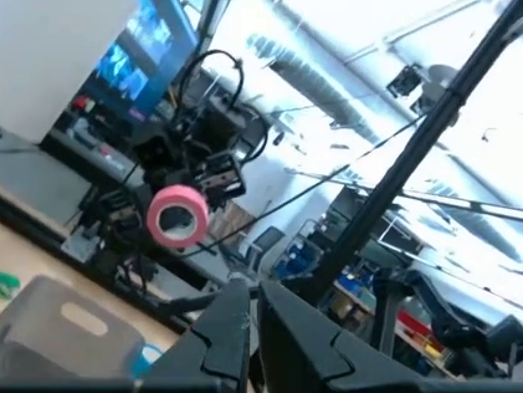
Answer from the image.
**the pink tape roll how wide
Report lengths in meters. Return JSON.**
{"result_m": 0.063}

